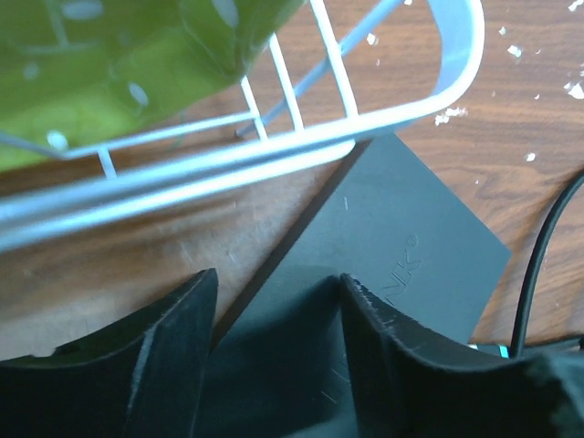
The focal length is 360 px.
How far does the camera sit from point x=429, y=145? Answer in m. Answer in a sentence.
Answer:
The camera is separated from point x=429, y=145 by 0.21 m.
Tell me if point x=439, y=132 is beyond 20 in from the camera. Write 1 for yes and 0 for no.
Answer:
0
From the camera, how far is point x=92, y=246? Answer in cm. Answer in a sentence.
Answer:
The camera sees point x=92, y=246 at a depth of 14 cm.
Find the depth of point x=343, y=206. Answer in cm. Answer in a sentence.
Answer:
The estimated depth of point x=343, y=206 from the camera is 16 cm.
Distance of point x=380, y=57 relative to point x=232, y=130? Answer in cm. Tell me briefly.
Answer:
Straight-line distance, point x=232, y=130 to point x=380, y=57: 10 cm.
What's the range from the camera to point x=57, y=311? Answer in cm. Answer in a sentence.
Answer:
Point x=57, y=311 appears at a camera distance of 14 cm.
